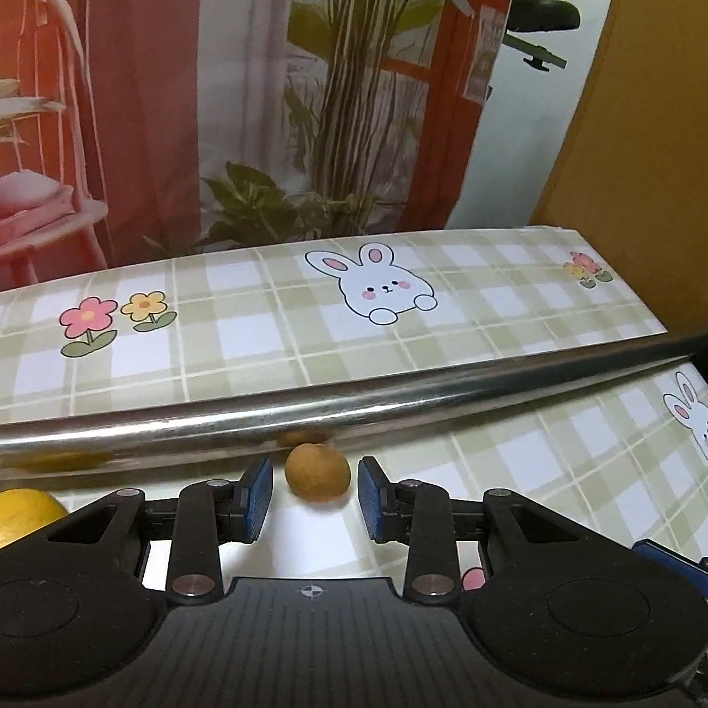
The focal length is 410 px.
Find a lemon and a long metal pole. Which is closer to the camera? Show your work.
Lemon: at (10, 514), depth: about 10.2 cm
Long metal pole: at (179, 433), depth: about 15.5 cm
Depths: 10.2 < 15.5
Answer: lemon
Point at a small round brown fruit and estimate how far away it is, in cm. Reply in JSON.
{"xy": [316, 470], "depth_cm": 15.1}
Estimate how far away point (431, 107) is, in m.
0.427
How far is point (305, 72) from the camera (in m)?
0.355
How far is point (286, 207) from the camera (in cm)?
48.4
